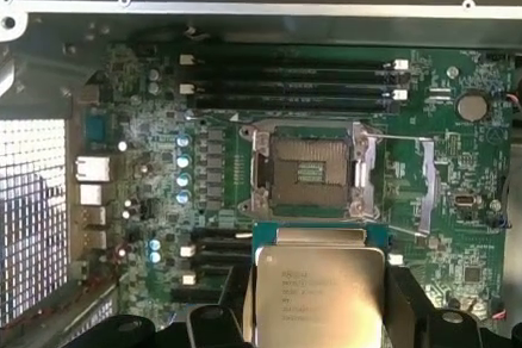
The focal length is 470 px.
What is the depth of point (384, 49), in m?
0.334
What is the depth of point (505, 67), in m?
0.335
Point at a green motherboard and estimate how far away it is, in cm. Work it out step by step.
Pixel: (227, 136)
Edge pixels: (110, 184), (502, 184)
Size in the image = 502 - 110 = 392 px
Real size ≈ 28.7 cm
Depth = focal length * real size / size in the image = 470 * 28.7 / 392 = 34.4 cm
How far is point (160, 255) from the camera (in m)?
0.346
